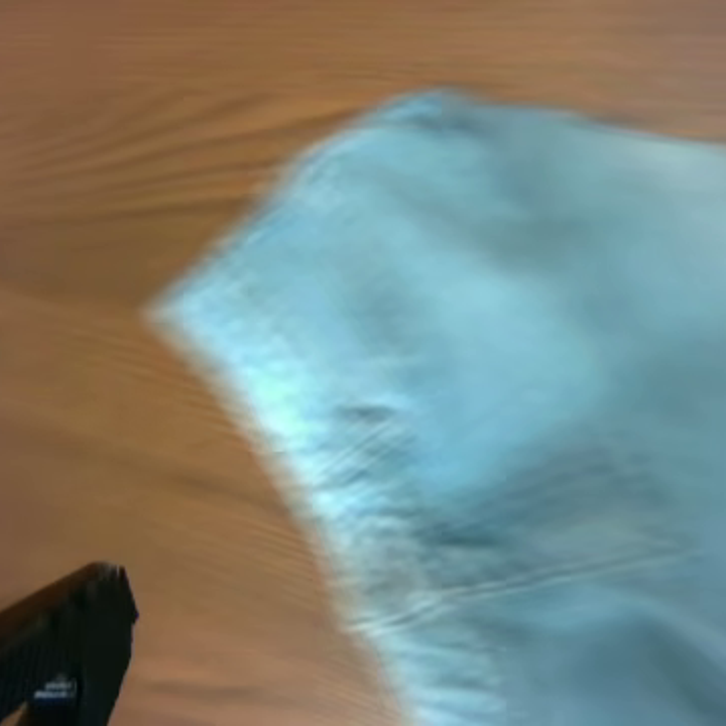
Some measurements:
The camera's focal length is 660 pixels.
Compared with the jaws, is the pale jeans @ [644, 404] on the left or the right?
Right.
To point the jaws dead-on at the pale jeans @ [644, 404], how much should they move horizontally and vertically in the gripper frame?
Right by 8.1 centimeters; down by 5.2 centimeters.
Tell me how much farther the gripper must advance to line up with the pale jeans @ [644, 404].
15.7 centimeters.
